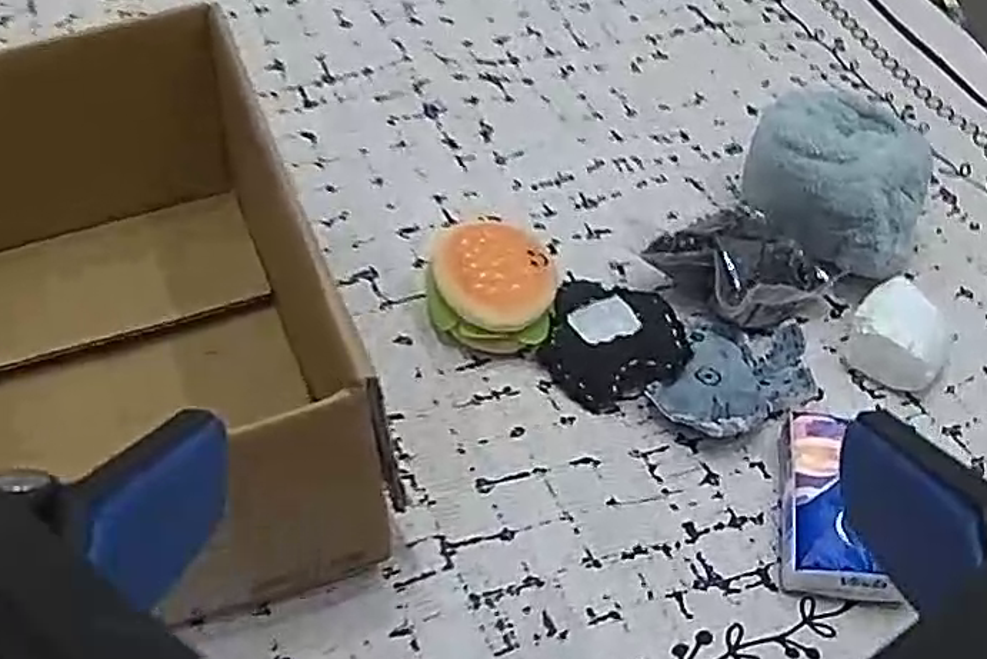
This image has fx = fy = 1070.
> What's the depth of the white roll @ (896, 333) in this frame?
41.0 cm.
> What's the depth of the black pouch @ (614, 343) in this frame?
40.3 cm.
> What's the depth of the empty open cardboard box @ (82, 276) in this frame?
39.3 cm.
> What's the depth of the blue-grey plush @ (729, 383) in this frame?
39.3 cm.
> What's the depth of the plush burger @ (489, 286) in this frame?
39.7 cm.
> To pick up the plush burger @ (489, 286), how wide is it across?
It measures about 5.1 cm.
